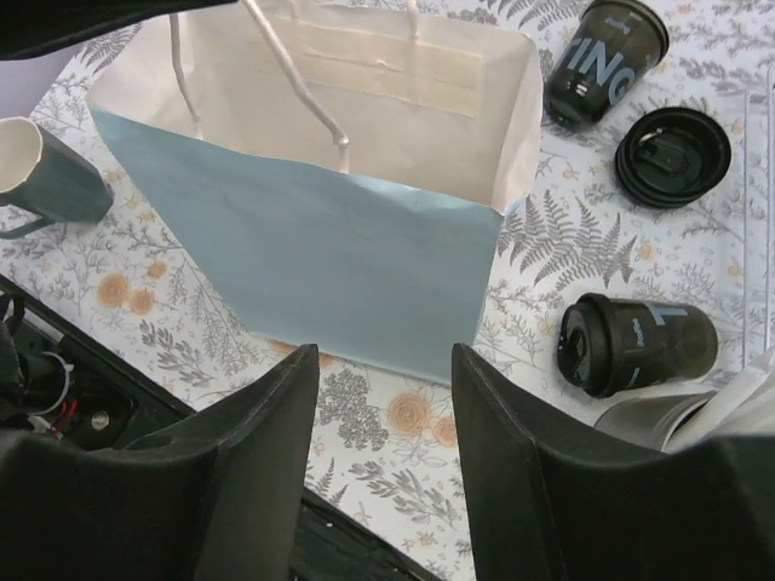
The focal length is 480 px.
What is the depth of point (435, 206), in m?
0.20
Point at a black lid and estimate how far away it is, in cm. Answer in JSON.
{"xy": [673, 156], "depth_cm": 44.0}
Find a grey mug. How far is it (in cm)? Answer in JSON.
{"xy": [46, 180], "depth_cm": 46.5}
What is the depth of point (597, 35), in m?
0.43
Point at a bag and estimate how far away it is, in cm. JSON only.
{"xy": [356, 265], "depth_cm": 29.3}
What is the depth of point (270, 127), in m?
0.35
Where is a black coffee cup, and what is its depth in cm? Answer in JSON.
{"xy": [620, 344], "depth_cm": 35.8}
